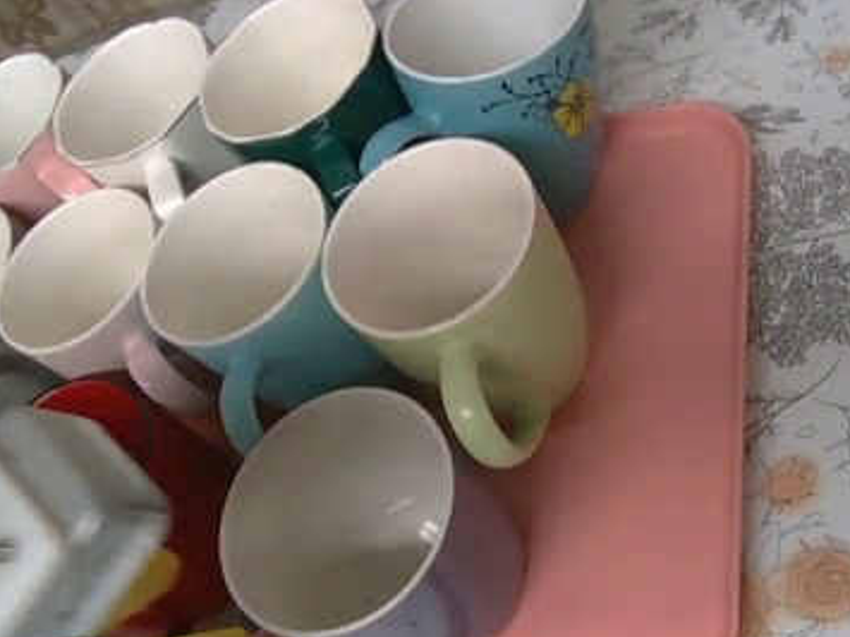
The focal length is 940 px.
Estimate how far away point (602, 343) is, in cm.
40.0
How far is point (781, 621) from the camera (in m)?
0.33
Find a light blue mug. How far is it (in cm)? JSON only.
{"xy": [235, 295], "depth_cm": 37.9}
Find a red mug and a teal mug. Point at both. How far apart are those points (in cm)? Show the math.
Red mug: at (192, 472), depth ≈ 36.8 cm
Teal mug: at (298, 89), depth ≈ 41.1 cm
Gap in the image plane ≈ 16.6 cm
Depth gap = 41.1 - 36.8 = 4.3 cm
Total distance = √(gap in the image plane² + depth gap²) = √(16.6² + 4.3²) = 17.1 cm
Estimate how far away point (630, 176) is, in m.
0.44
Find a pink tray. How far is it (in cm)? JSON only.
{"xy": [628, 496], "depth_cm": 36.4}
